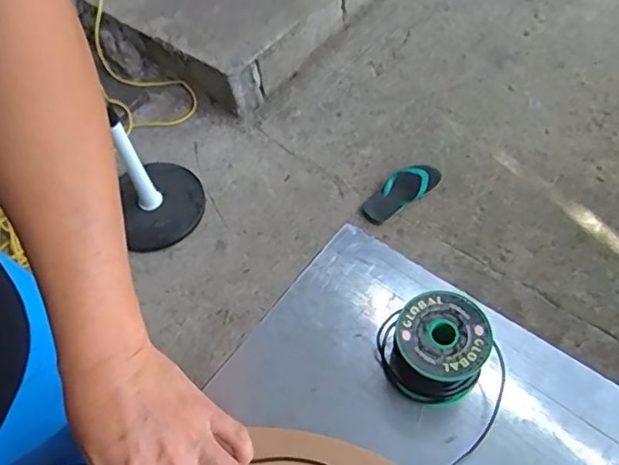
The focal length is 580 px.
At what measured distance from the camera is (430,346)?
1.392ft

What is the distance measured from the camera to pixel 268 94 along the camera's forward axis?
1704mm

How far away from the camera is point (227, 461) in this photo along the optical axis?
396 mm

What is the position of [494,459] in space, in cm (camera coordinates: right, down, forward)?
(14.2, 17.4, 44.1)

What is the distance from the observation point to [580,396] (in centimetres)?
46.1

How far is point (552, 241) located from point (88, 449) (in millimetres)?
1259

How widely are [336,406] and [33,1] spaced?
352 millimetres

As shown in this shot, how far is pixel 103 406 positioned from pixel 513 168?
53.95 inches

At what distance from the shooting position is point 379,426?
0.456 metres

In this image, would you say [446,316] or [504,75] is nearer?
[446,316]

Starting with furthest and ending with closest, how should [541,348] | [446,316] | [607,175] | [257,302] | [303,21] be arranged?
[303,21] → [607,175] → [257,302] → [541,348] → [446,316]

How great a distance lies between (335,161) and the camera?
1.575 m

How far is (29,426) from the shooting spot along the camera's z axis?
0.510 m

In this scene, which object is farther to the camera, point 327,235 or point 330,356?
point 327,235

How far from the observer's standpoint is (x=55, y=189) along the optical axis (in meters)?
0.347

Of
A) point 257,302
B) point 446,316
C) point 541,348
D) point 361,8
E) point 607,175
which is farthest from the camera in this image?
point 361,8

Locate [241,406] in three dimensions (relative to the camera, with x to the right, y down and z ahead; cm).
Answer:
(-5.5, 14.0, 46.4)

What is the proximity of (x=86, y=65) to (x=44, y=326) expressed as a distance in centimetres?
28.0

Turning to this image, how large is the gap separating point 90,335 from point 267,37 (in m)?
1.342

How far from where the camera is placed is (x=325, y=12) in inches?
67.56

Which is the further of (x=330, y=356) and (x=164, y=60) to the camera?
(x=164, y=60)

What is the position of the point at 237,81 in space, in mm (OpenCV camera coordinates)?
(-194, -404, 1549)

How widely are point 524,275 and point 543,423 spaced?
3.139 feet
